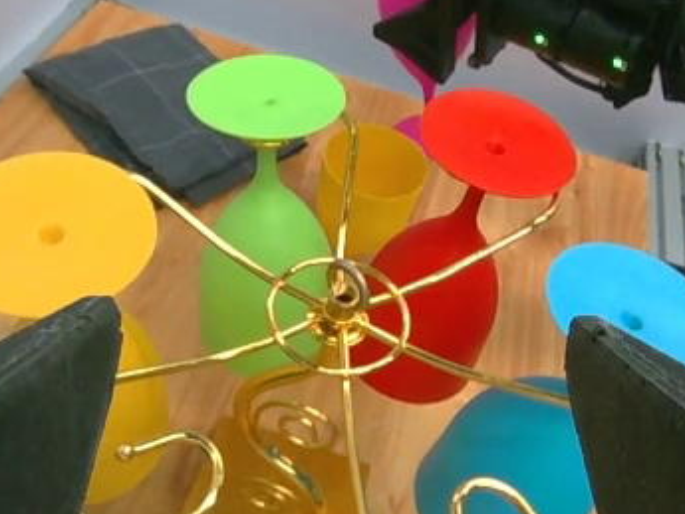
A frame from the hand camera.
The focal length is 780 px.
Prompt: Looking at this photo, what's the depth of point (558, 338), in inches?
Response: Estimated at 29.0 inches.

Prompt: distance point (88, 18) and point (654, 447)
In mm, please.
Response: ~940 millimeters

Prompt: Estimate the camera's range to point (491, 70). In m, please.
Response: Close to 0.950 meters.

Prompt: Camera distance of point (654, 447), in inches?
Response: 4.2 inches.

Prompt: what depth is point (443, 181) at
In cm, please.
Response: 85.1 centimeters or so.

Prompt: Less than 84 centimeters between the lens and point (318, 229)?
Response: Yes

